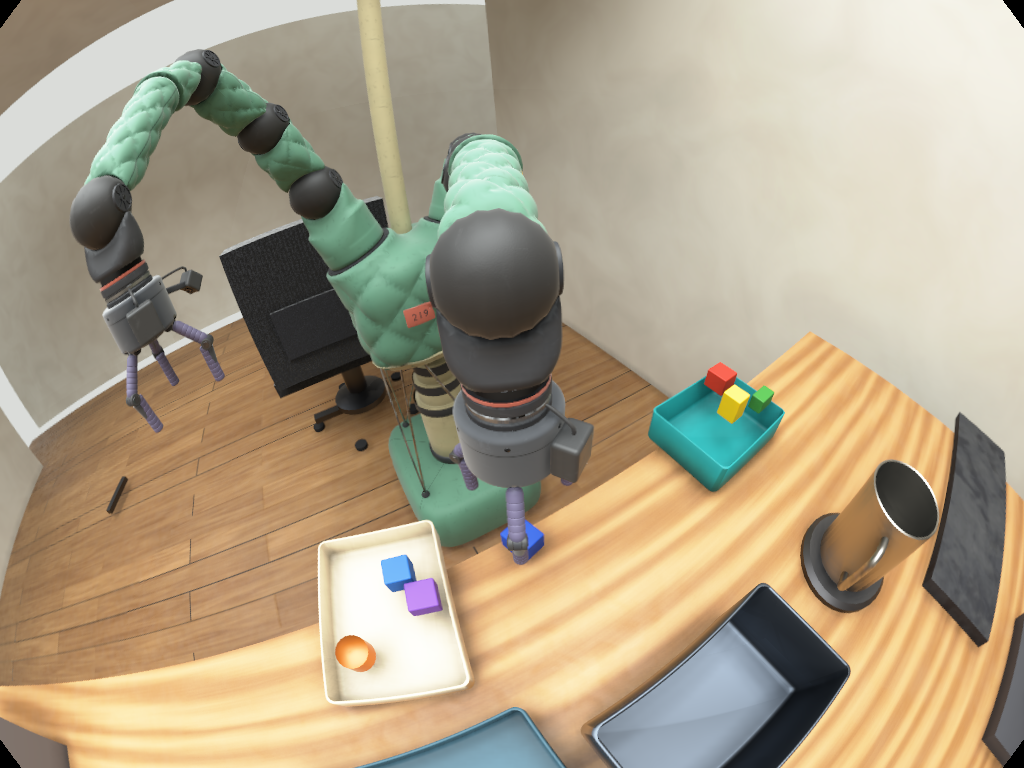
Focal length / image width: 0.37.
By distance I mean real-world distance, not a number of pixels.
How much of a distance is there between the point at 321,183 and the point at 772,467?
92.3cm

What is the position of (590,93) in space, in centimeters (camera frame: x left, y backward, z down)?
(-34.2, -127.0, -126.5)

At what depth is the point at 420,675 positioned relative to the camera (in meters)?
0.294

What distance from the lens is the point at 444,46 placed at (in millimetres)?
2655

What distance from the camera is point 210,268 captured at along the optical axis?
2710 millimetres

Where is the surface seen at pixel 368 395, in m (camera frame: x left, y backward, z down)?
(0.663, -1.651, 0.053)

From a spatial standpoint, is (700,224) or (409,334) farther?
(700,224)

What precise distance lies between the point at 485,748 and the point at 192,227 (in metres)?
4.109

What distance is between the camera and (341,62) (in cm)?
231.6

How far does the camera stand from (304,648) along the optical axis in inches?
12.16

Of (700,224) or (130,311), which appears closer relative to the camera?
(130,311)

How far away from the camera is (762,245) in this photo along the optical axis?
3.179 feet

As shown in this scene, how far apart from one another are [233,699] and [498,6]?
2782mm

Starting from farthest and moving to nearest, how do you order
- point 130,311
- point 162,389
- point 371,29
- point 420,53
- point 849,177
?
point 420,53 → point 162,389 → point 849,177 → point 371,29 → point 130,311

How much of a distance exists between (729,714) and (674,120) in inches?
60.65

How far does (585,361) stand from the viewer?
193.9 cm

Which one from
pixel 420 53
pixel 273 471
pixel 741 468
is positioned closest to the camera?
pixel 741 468

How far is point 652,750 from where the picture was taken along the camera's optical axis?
21.2 cm

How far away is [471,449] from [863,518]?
41.1 centimetres

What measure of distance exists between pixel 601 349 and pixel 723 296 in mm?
875

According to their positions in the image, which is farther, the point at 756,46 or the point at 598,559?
the point at 756,46

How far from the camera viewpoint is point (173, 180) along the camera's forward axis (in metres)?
2.061

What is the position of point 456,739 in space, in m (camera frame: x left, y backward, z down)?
(0.052, -0.238, 0.334)
